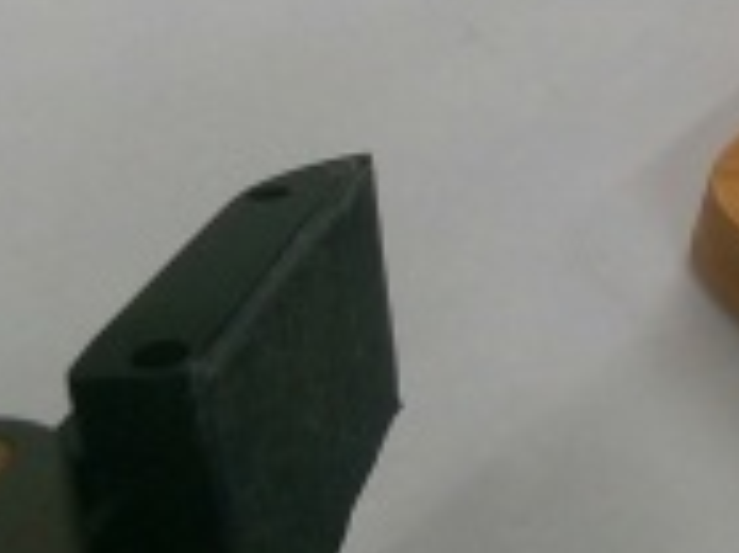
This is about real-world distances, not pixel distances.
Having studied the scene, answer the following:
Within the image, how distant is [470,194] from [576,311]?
0.91 inches

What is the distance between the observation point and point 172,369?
0.077 metres

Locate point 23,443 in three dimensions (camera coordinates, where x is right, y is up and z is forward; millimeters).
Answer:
(-21, -11, 80)

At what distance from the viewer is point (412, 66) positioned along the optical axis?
0.172m

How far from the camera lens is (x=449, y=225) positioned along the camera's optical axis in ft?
0.519

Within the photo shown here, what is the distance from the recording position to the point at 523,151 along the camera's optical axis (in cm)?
16.3

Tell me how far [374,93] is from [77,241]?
4.4 centimetres

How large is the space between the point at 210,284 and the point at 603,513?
0.224 feet

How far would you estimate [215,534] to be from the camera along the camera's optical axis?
0.079m

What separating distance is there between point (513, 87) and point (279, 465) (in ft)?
0.315

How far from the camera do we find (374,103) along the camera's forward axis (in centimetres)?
16.9

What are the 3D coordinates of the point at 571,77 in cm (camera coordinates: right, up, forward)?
(3.0, 3.0, 16.9)

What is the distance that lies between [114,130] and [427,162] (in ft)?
0.139

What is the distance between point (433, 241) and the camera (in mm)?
157

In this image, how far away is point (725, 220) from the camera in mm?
134

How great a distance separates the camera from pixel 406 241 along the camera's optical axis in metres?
0.158

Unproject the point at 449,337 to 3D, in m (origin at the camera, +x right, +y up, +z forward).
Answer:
(0.011, -0.008, 0.150)
